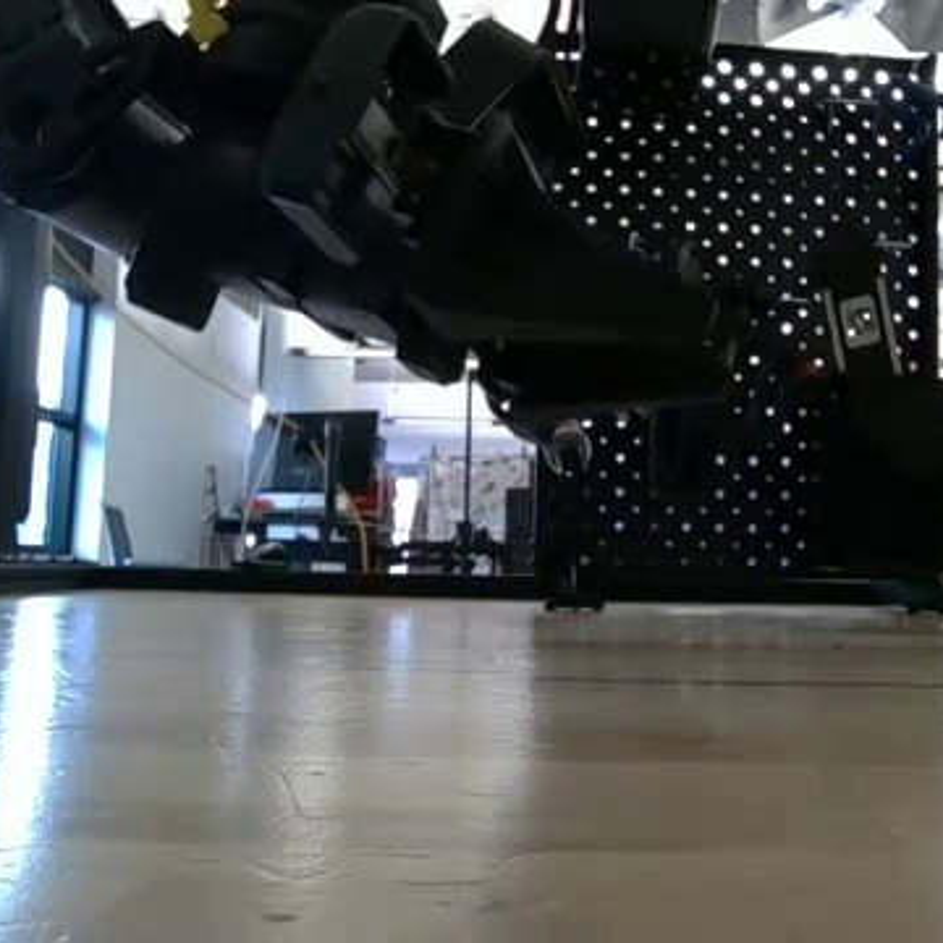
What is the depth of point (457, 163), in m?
0.227
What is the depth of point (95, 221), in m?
0.318
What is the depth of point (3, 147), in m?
0.295
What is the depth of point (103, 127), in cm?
29.4
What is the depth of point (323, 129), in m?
0.191
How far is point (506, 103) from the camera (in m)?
0.277
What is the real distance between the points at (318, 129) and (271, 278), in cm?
9.4
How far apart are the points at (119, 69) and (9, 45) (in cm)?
6.0
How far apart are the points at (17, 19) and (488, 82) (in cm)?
19.7
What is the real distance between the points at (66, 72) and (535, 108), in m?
0.162
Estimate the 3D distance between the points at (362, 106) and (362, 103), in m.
0.001
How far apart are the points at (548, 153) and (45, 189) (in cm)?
18.0
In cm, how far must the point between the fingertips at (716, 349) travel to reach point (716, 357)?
2.1
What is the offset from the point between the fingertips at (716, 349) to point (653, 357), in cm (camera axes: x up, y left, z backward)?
0.2, 1.6, -2.9
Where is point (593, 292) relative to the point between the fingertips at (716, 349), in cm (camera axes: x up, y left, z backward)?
1.3, 3.6, 2.0
